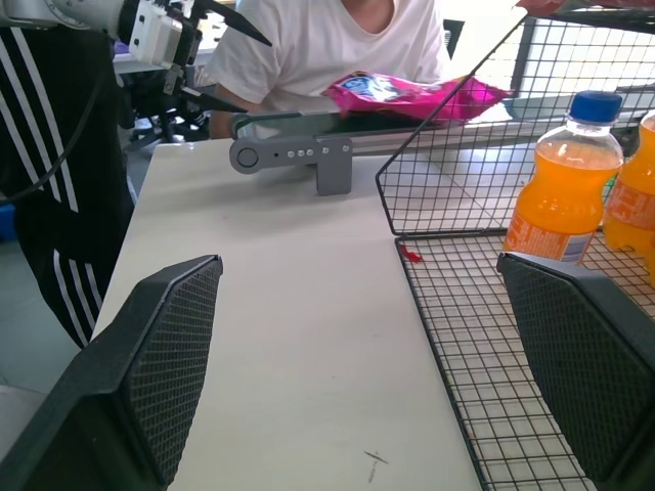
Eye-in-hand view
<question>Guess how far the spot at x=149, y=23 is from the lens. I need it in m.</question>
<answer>Roughly 0.355 meters.</answer>
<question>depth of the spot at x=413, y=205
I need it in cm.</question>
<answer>Its depth is about 46.5 centimeters.</answer>
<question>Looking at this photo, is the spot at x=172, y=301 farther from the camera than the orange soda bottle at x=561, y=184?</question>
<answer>No</answer>
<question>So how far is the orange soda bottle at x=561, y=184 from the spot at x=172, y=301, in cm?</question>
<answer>They're about 30.3 centimeters apart.</answer>
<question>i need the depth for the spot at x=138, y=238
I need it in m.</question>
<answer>It's 0.423 meters away.</answer>
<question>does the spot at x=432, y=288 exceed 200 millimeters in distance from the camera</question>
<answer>Yes</answer>
